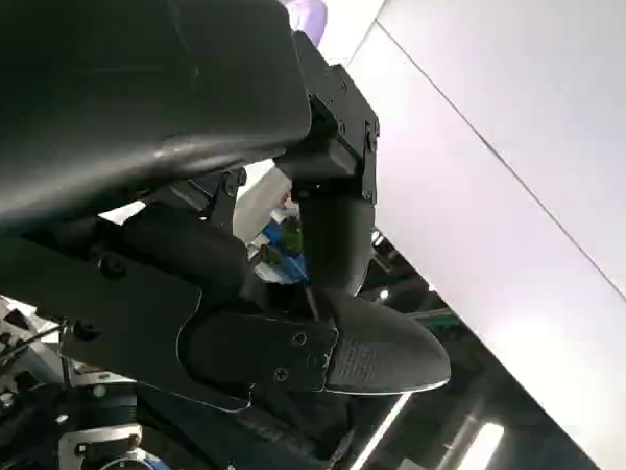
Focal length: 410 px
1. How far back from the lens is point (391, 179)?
749 millimeters
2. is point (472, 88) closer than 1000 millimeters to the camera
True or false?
true
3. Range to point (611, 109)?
444 millimeters
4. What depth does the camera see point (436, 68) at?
548 millimeters
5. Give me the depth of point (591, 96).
449 millimeters
